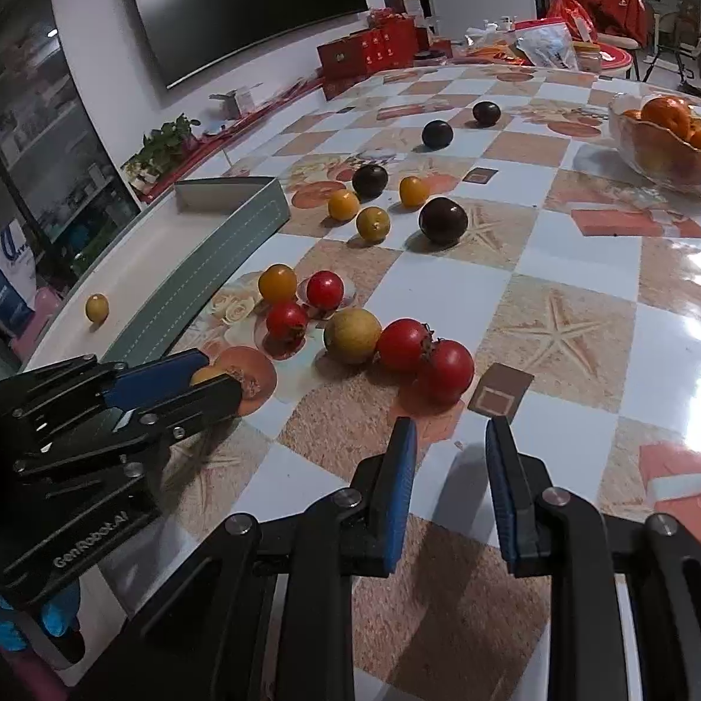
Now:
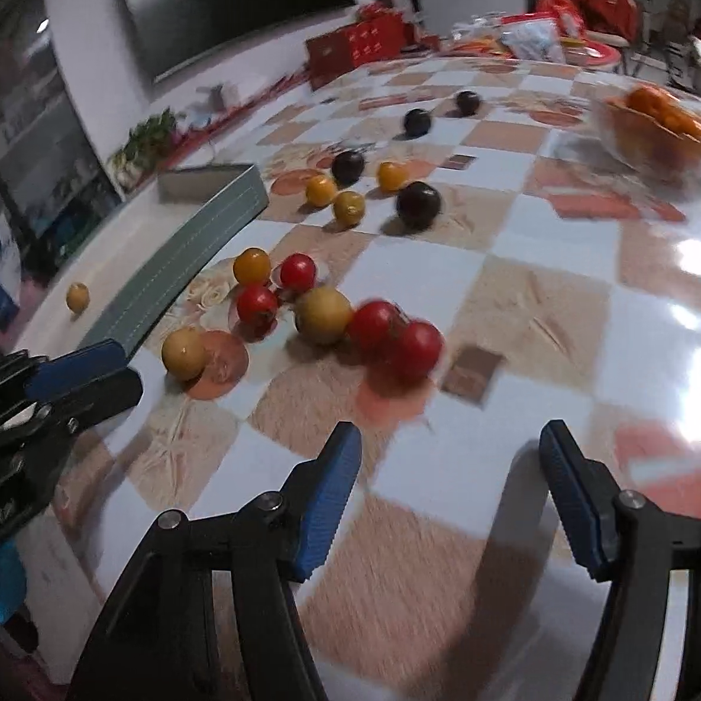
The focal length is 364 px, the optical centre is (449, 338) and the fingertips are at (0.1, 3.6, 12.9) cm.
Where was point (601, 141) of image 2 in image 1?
[620, 153]
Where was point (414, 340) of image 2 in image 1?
[444, 360]
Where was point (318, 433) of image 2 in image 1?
[351, 453]
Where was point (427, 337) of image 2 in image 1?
[456, 357]
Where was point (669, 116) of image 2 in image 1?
[689, 130]
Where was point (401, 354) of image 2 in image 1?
[431, 373]
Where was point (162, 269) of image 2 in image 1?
[186, 283]
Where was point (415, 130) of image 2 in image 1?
[436, 142]
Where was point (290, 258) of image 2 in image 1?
[317, 275]
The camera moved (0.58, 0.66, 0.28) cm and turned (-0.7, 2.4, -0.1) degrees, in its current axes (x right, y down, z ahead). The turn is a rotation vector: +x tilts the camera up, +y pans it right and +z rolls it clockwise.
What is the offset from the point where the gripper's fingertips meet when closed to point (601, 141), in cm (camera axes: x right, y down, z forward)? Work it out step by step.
In image 1: (620, 153)
Lens distortion: too large to triangulate
Depth ≈ 23.9 cm
Right of the camera ≈ 12.0 cm
Down from the camera ≈ -15.6 cm
From the fingertips = (right, down, depth) - fingertips = (12.0, -15.6, 23.9) - (0.1, 3.6, 12.9) = (11.9, -19.2, 11.0) cm
If I closed now, would that point be between the fingertips? no
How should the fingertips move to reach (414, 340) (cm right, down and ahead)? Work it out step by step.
In image 1: (444, 360)
Lens distortion: too large to triangulate
Depth ≈ 13.0 cm
Right of the camera = (x - centre x) · depth / focal length = (414 - 449) · 13.0 / 364 = -1.2 cm
Down from the camera = (y - centre y) · depth / focal length = (340 - 338) · 13.0 / 364 = 0.1 cm
From the fingertips = (right, down, depth) - fingertips = (-1.2, 0.1, 13.0) - (0.1, 3.6, 12.9) = (-1.3, -3.5, 0.1) cm
If I closed now, would that point be between the fingertips? no
